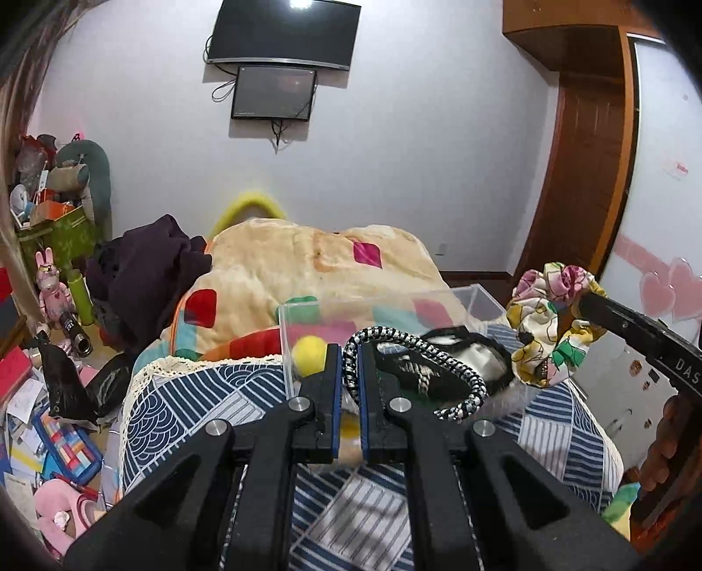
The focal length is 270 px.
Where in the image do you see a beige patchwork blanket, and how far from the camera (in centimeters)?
(307,258), 68.5 centimeters

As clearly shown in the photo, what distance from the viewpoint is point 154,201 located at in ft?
3.75

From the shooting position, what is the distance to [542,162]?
5.507 feet

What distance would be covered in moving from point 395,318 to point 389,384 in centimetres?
22.7

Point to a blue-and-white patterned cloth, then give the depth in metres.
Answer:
[198,408], 0.225 metres

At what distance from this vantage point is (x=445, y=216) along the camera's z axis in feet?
5.69

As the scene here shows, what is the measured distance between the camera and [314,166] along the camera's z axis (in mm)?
1343

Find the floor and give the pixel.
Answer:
(111, 438)

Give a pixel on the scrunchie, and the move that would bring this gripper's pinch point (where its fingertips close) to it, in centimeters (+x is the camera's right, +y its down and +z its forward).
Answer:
(550,324), offset (11.7, -1.1, -0.5)

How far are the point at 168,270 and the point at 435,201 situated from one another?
1.58 metres

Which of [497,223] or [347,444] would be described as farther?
[497,223]

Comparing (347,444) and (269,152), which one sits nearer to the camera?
(347,444)

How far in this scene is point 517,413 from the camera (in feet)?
0.80

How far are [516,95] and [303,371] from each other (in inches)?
88.69

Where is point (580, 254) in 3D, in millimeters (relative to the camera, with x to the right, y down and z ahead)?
(1693, -219, 1452)

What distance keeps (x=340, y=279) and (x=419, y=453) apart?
0.59 m

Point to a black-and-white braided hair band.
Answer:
[421, 347]

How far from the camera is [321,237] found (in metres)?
0.76

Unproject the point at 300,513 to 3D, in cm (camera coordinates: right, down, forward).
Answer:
(-4.1, 18.5, 15.6)

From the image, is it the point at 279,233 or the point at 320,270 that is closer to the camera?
the point at 320,270

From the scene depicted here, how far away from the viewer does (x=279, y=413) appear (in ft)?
0.25

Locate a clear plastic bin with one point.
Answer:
(307, 308)

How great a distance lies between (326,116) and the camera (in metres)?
1.21
